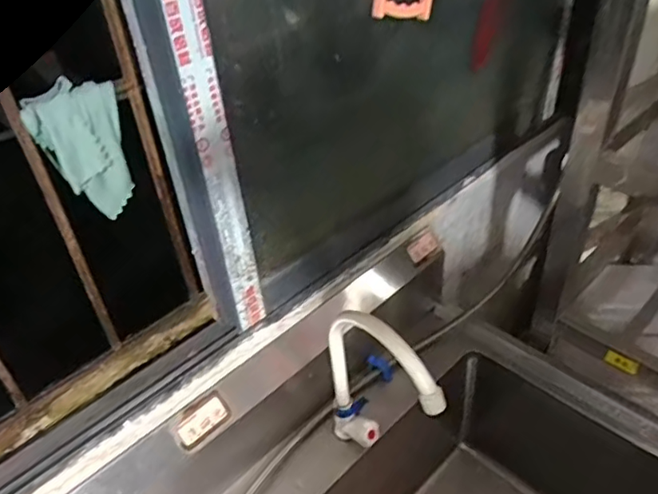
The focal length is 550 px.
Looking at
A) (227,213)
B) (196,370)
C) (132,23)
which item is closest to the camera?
(132,23)

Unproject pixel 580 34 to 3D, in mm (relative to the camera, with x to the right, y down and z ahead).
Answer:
(467, -393, 1027)

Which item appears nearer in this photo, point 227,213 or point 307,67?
point 227,213

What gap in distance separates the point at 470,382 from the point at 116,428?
606 mm

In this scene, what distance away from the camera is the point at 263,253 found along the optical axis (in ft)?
2.476

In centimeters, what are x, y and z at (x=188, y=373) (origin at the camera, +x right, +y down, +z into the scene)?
(-18.3, 16.5, 72.4)

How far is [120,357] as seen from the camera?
0.776m

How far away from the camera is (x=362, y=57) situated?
861mm

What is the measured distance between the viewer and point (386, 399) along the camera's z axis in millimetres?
876

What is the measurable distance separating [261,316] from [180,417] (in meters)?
0.170

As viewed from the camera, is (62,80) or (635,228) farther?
(635,228)

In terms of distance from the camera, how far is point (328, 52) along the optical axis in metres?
0.846

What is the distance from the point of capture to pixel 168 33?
52.6 cm

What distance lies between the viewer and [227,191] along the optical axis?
0.651 metres

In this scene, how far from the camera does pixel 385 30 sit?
2.774 ft

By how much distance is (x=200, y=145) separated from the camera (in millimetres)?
602

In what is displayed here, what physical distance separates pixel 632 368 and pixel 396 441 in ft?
1.199

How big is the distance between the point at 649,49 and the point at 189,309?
88.9 cm

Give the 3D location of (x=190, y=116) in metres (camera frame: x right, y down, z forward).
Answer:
(-0.144, -0.136, 0.577)

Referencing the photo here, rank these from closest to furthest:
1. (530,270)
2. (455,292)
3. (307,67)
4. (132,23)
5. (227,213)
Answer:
(132,23) < (227,213) < (307,67) < (455,292) < (530,270)

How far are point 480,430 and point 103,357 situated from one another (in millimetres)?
676

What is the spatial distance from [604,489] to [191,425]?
2.150 feet

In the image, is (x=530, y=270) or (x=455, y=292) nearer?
(x=455, y=292)
